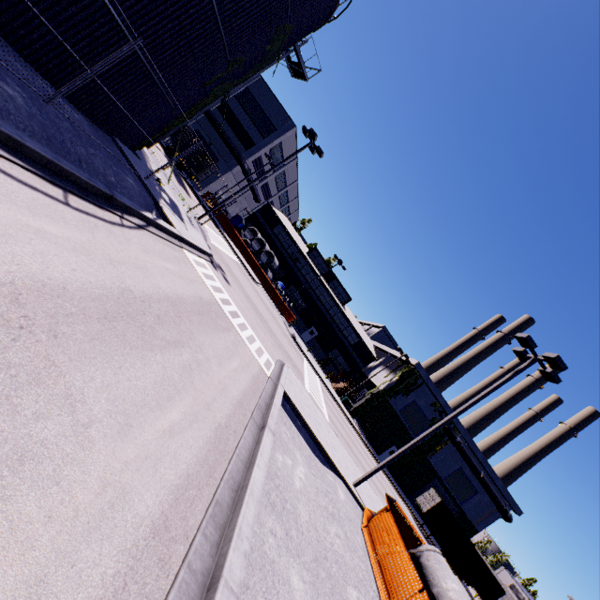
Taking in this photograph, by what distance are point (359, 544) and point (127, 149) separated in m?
18.0

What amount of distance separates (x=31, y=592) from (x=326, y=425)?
15479mm

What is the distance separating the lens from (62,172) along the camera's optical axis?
648 cm

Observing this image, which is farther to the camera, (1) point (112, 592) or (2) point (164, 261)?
(2) point (164, 261)

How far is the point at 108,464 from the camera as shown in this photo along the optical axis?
10.9 ft

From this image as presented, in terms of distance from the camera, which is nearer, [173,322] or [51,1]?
[173,322]

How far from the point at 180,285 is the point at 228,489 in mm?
6309

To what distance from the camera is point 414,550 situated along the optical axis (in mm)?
9656

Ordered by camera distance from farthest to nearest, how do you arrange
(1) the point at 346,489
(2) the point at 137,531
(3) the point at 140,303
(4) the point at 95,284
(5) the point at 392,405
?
1. (5) the point at 392,405
2. (1) the point at 346,489
3. (3) the point at 140,303
4. (4) the point at 95,284
5. (2) the point at 137,531

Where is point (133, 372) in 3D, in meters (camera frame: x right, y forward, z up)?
(-2.60, 4.69, -1.14)

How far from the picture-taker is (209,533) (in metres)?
3.94

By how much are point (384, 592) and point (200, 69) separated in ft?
62.4

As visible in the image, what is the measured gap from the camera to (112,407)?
3.88 meters

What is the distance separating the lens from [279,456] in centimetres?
871

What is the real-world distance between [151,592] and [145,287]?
5.63 metres

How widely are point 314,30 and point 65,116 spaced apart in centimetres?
1366

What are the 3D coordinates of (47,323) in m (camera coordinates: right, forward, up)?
(-3.16, 3.75, -0.30)

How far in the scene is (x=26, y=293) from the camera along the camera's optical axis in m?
3.75

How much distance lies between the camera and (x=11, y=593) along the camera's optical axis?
2049 mm

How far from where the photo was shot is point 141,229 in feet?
30.7

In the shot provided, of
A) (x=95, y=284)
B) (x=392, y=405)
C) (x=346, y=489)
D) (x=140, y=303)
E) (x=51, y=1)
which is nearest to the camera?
(x=95, y=284)

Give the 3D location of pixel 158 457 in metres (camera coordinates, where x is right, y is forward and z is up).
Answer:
(-1.91, 4.07, -2.13)

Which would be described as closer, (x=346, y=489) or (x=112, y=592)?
(x=112, y=592)
